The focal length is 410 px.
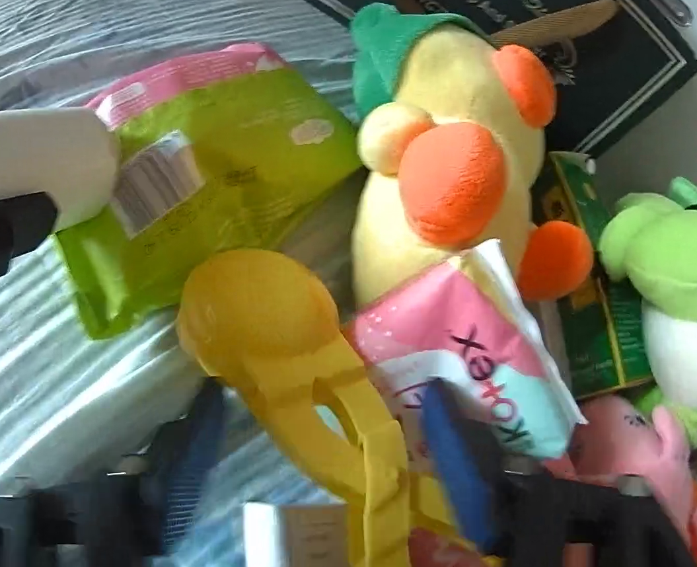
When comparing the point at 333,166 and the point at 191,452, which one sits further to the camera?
the point at 333,166

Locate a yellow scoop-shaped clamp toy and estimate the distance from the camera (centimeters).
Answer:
[300,375], 10.7 centimeters

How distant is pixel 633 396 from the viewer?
192mm

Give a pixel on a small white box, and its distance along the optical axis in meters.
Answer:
(300, 554), 0.085 meters

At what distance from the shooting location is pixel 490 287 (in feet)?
0.369

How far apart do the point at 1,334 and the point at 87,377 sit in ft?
0.147

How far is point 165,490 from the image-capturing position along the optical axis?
0.066 m

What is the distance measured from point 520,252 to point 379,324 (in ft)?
0.204

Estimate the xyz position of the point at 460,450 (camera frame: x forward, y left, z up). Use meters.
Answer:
(0.083, -0.025, -0.037)

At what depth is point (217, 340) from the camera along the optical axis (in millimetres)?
108

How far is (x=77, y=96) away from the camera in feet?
0.568

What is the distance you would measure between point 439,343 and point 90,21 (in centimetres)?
29.8

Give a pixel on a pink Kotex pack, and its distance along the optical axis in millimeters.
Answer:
[472,363], 115 millimeters

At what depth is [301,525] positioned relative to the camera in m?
0.089

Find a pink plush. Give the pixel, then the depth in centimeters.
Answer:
(643, 454), 14.3 centimeters

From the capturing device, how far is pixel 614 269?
0.192 meters

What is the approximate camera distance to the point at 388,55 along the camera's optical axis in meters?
0.165

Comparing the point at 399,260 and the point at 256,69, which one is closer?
the point at 399,260

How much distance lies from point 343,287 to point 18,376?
14.9 centimetres

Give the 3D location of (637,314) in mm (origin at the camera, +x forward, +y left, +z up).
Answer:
(202, -176, -19)
